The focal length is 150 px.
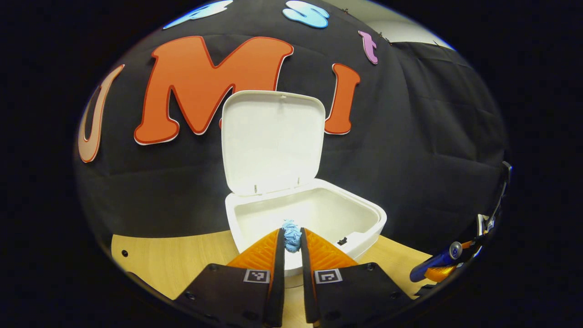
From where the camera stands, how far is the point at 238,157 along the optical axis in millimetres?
240

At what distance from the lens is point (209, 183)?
330mm

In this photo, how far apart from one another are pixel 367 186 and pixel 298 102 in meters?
0.570

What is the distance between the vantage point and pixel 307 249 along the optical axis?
96 mm

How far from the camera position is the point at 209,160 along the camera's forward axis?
0.310 meters

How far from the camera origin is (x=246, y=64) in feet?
0.815

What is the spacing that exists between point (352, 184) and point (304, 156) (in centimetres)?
41.0

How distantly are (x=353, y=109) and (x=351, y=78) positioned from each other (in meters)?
0.153

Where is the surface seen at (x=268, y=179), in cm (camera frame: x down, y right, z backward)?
(2.7, -4.6, -28.6)

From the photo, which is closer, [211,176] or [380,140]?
[211,176]

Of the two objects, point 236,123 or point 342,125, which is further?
point 342,125

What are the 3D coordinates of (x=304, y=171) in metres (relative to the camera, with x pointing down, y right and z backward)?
(0.010, 0.027, -0.329)

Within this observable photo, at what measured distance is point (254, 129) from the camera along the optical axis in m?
0.239

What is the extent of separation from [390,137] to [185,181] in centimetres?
81.2

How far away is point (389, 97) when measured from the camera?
21.33 inches

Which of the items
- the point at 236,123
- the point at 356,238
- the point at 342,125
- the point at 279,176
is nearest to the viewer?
the point at 356,238

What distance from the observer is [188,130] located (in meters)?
0.256

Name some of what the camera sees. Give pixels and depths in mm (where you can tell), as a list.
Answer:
- white bin (364,228)
- blue crumpled paper (291,240): 118 mm
